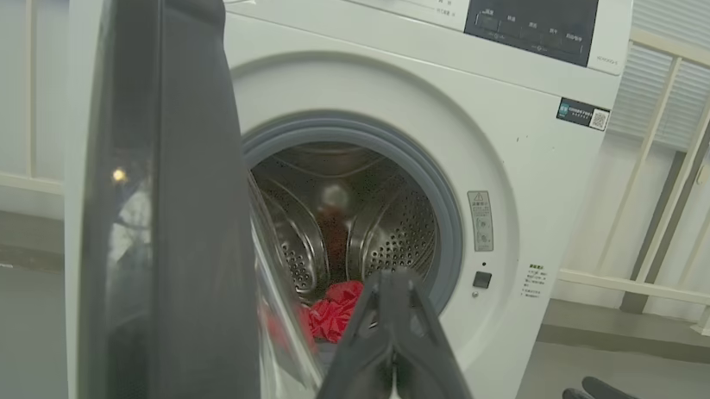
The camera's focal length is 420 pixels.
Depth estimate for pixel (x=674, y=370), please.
120 cm

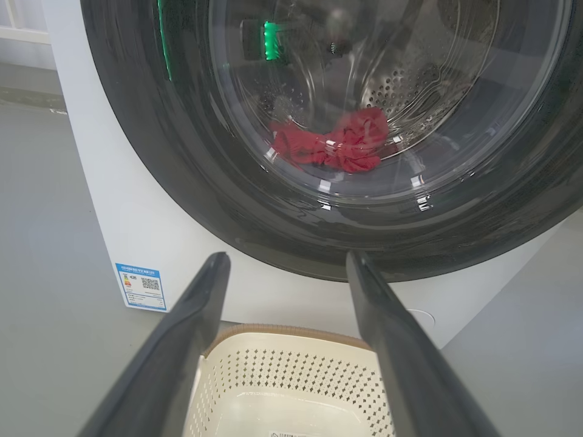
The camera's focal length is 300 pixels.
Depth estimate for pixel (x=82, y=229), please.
62 cm

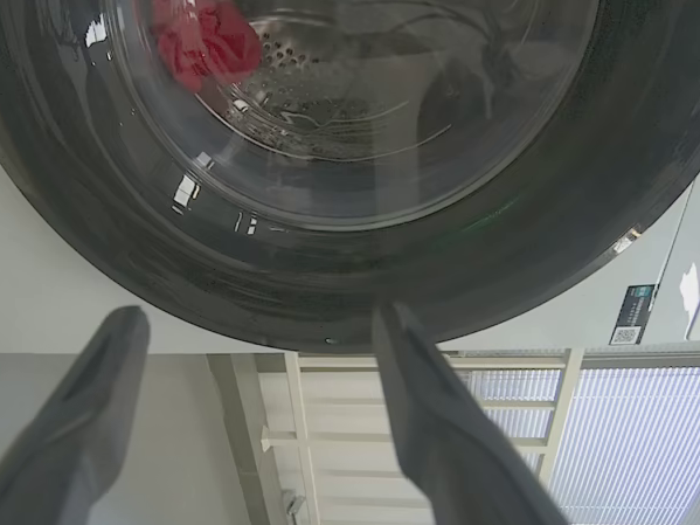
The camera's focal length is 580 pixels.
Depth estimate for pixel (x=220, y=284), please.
41 cm

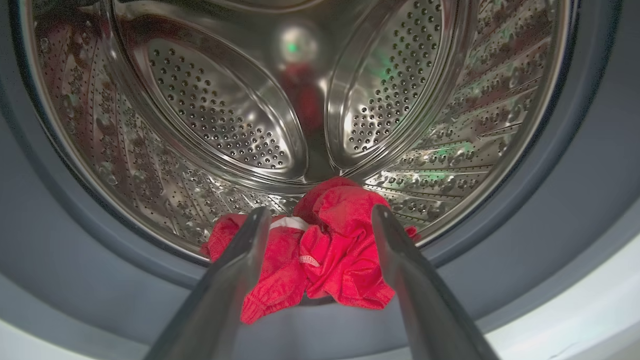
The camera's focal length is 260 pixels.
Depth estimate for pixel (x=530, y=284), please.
15 cm

